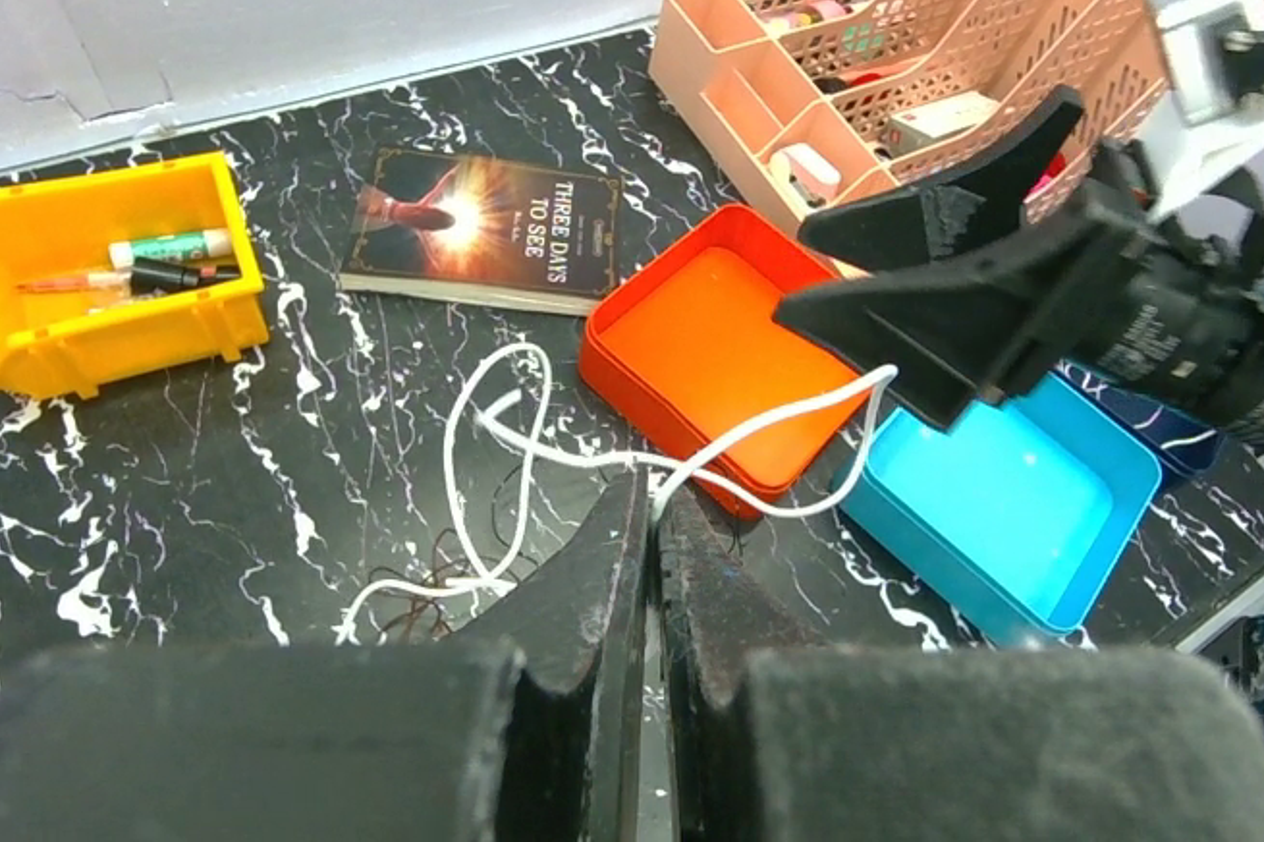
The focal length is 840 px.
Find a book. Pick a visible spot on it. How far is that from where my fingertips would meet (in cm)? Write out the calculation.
Where the fingertips would meet: pixel (650, 486), depth: about 14.9 cm
Book: pixel (483, 232), depth: about 65.9 cm
Ahead = object depth - fingertip depth = 65.9 - 14.9 = 51.0 cm
Right of the fingertips: about -14.0 cm
Down from the fingertips: about -13.9 cm
Straight-line distance = sqrt(ahead^2 + right^2 + down^2) = sqrt(51.0^2 + (-14.0)^2 + (-13.9)^2) = 54.7 cm
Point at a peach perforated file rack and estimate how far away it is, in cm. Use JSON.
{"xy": [994, 0], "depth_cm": 72.2}
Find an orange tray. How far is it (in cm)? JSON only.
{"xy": [693, 364], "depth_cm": 65.0}
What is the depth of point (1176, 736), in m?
0.03
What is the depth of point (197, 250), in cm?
58.7
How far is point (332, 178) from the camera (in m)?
0.67
